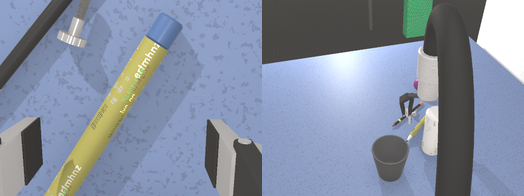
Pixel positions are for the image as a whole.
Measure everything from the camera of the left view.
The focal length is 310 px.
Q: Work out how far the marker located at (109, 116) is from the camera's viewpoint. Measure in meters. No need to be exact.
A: 0.16 meters
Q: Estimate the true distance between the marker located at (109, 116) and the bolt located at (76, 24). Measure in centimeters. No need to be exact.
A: 5 centimeters
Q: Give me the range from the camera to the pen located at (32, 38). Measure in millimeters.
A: 157 millimeters
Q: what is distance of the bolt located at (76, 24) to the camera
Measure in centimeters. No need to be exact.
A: 15 centimeters
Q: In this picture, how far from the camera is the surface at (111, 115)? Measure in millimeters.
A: 157 millimeters
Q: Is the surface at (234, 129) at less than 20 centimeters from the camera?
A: yes
